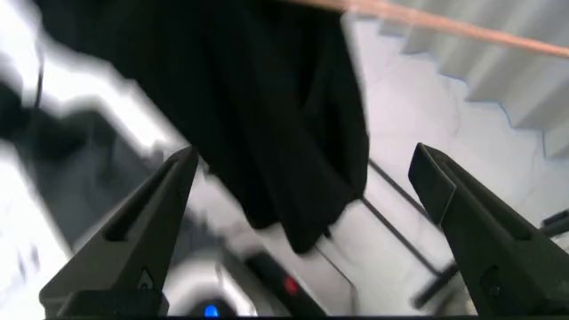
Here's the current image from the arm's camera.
Operator: Compute the depth of the surface at (x=358, y=244) in camera coordinates. Answer in centimeters. No need to be exact. Write numbers in words.
Robot: one hundred five centimetres
Operator: Depth estimate for the surface at (x=110, y=148), please. Answer in centimeters. No need to be exact. Write numbers in words.
Robot: forty-three centimetres
Operator: Using depth, how far is the surface at (x=221, y=202) from the surface at (x=434, y=266)? Answer in centimeters. No need to be exact. Write numbers in words.
Robot: eighty-one centimetres
Operator: Please determine how far apart the surface at (x=185, y=284) and the surface at (x=110, y=148) are. Answer in centimeters. No need to be exact. Write numbers in words.
Robot: twenty-three centimetres
Operator: Does the surface at (x=379, y=235) sit beyond the 44 centimetres mark from the camera?
Robot: yep
